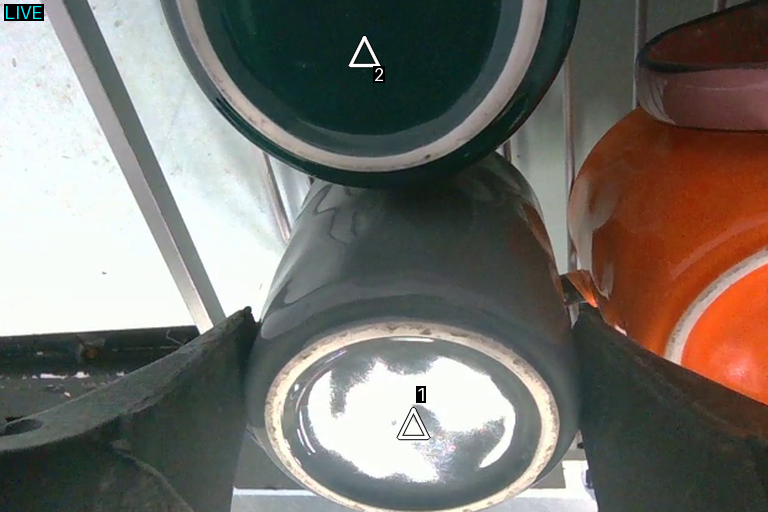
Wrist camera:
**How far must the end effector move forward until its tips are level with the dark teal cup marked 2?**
0.014 m

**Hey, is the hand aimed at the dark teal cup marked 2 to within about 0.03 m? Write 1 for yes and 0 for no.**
0

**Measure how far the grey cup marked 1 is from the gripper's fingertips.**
0.037 m

